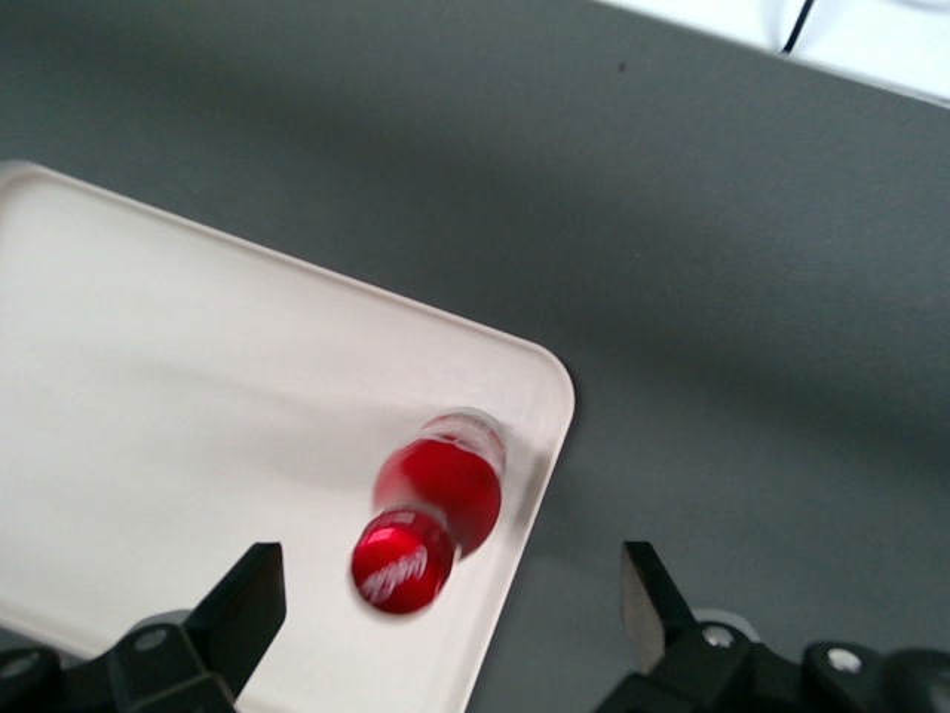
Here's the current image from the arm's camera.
In the approach direction, what's the distance between the fingertips and the coke bottle?
(1) 2.6 inches
(2) 1.3 inches
(3) 3.6 inches
(4) 1.8 inches
1

Which way is the coke bottle from the fingertips, left or right, and how far?
Left by 0.3 inches.

